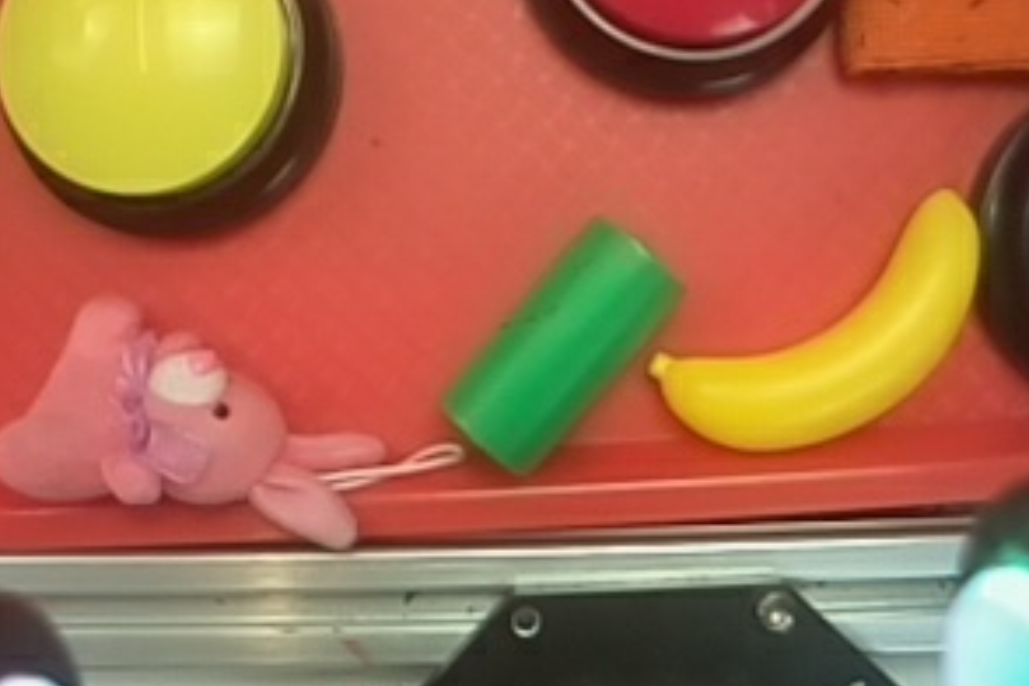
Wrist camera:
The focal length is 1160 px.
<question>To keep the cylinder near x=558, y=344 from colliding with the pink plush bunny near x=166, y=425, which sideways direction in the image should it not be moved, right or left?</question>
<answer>left</answer>
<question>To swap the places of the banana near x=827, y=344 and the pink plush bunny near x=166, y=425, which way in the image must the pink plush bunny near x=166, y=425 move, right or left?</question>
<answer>right</answer>
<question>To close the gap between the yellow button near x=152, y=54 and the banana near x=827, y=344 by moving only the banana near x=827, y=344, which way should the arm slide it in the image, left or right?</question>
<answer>left</answer>
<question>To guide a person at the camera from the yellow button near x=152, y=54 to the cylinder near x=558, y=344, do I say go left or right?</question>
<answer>right</answer>
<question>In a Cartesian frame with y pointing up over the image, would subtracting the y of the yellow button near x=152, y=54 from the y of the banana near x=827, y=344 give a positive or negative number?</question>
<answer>negative</answer>
